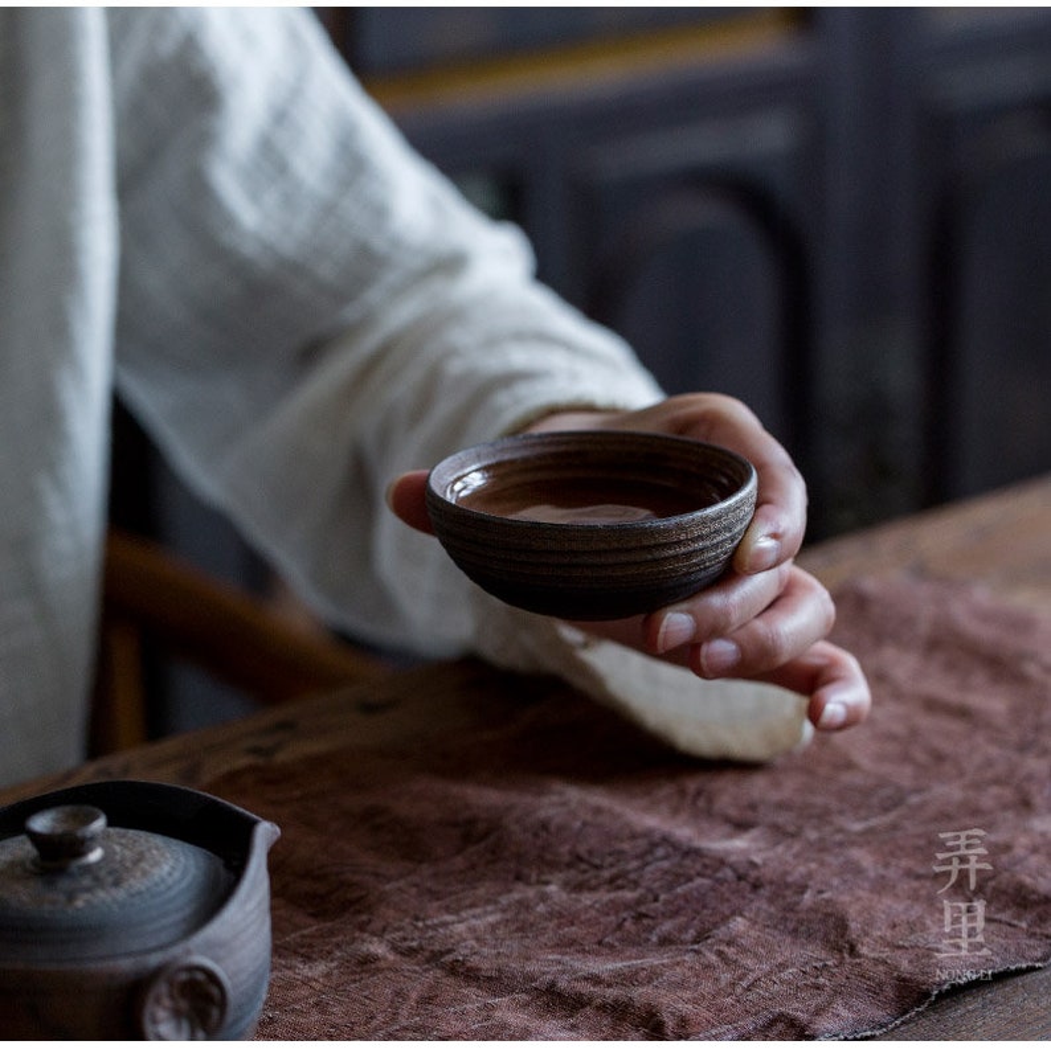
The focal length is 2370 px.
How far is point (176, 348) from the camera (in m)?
0.939
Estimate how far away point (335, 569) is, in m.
0.927
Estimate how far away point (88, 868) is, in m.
0.542
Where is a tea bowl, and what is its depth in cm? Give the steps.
Location: (591, 517)
Edges: (432, 520), (749, 517)
Apparent size = √((749 - 432)² + (520 - 517)²) = 317 px
True size ≈ 8.3 cm
Depth = focal length × true size / apparent size = 2370 × 8.3 / 317 = 62.1 cm
